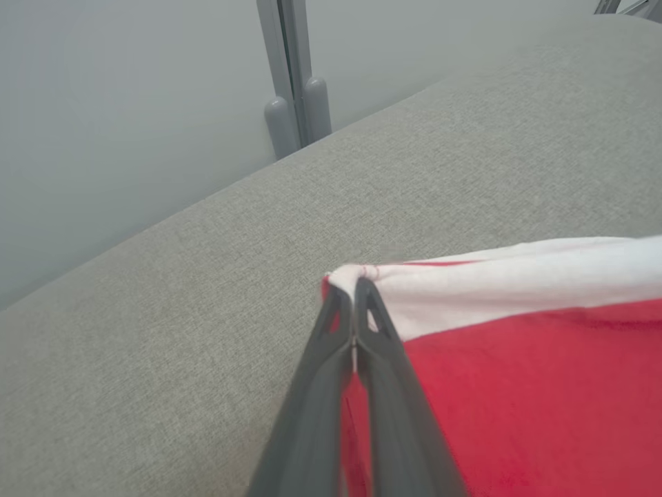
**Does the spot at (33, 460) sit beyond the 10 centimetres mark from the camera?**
yes

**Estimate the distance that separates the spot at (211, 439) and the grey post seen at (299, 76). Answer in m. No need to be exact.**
It's about 0.48 metres.

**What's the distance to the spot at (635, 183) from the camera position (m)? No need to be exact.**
Roughly 0.21 metres from the viewpoint.

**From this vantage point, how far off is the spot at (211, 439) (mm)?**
Approximately 154 millimetres.

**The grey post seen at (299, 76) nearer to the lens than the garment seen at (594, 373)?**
no

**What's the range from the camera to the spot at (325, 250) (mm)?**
205 millimetres, roughly.

